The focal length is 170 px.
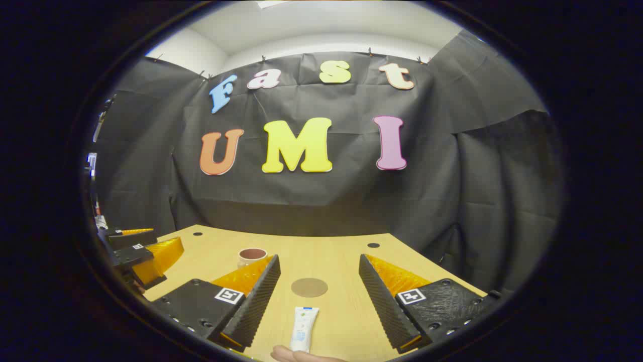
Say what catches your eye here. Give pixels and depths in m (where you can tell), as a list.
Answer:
- round brown coaster (309, 287): 0.319 m
- cup (251, 256)
- white toothpaste tube (303, 328)

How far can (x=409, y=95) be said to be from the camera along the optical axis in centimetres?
68.2

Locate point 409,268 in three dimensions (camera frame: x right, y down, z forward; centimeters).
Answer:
(25.7, 28.1, 36.4)

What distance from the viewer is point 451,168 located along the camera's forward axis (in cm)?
63.4

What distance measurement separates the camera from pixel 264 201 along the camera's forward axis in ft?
2.427

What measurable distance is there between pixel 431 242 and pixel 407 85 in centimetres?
102.8

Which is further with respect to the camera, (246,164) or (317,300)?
(246,164)

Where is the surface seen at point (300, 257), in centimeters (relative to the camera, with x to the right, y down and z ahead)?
(-7.4, 27.7, 48.8)

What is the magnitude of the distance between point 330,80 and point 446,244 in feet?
4.090

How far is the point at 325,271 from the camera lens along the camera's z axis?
0.399 metres

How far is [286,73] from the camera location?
2.487 ft

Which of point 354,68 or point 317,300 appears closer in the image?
point 317,300

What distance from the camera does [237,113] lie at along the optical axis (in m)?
0.766

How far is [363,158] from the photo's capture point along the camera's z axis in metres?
0.702

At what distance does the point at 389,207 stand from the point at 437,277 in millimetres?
455

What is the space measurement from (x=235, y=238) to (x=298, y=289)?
47.7 cm

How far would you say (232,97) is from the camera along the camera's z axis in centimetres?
76.7
